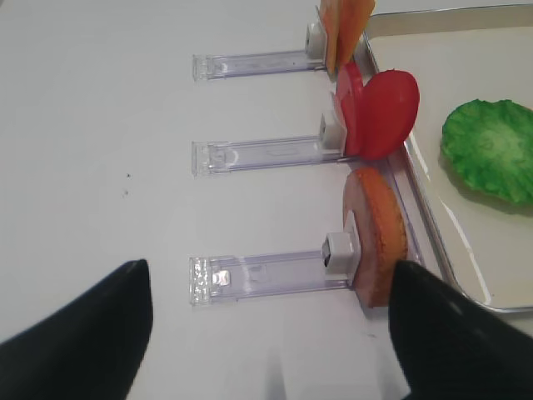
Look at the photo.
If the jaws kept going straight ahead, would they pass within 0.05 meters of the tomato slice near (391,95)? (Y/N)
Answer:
N
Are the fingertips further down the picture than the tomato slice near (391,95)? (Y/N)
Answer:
Y.
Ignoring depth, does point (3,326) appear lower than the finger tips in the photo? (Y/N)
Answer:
Y.
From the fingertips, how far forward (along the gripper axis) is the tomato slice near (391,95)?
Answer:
Something like 0.226 meters.
